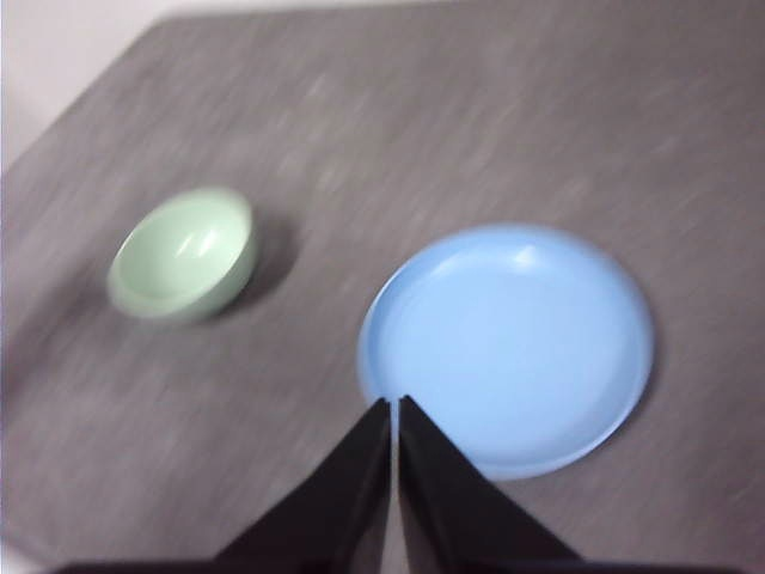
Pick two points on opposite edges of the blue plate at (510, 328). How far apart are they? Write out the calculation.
Real span ≈ 20.3 cm
Opposite edges: (399, 270), (626, 416)
Apparent span = √((626 − 399)² + (416 − 270)²) = 270 px
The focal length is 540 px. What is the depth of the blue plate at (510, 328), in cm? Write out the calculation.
Depth = focal length × real span / apparent span = 540 × 20.3 / 270 = 40.6 cm
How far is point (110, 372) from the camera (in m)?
0.505
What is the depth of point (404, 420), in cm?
10.8
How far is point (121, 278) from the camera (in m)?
0.505
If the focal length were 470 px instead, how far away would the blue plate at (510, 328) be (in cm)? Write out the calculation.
Depth = focal length × real span / apparent span = 470 × 20.3 / 270 = 35.3 cm
